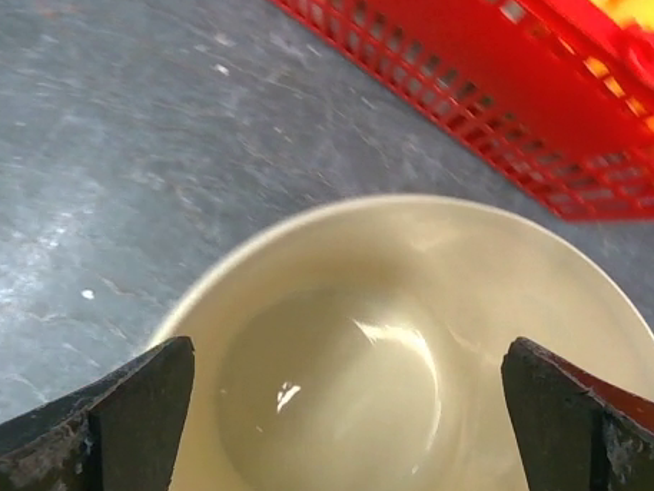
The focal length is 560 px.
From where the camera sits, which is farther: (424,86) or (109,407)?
(424,86)

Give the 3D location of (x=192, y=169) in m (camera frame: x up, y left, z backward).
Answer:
(0.059, 0.105, -0.450)

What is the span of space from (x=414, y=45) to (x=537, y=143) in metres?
0.109

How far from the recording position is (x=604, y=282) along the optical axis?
22.3cm

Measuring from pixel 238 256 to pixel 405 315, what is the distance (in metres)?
0.266

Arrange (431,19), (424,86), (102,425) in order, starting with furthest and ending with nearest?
(424,86), (431,19), (102,425)

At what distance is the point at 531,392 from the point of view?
123 mm

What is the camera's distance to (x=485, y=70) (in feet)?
1.141

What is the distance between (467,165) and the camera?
1.587ft

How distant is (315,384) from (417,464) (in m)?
0.105

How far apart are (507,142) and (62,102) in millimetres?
337

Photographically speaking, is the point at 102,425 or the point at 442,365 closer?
the point at 102,425

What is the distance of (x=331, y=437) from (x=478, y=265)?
0.724 feet

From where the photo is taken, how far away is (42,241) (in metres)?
0.427

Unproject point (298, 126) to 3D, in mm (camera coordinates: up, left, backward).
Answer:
(96, 23, -466)

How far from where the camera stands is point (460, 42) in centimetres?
33.6

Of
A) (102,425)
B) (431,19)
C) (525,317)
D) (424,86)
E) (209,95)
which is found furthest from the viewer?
(209,95)

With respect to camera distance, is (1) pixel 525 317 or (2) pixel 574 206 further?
(2) pixel 574 206

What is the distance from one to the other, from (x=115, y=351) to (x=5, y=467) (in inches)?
14.85

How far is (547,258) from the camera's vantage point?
0.239 meters

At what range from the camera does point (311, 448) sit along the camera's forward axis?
43.5 centimetres

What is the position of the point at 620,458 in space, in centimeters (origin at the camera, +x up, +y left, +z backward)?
(-3.3, -4.6, -8.2)

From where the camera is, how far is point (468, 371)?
41.5 centimetres
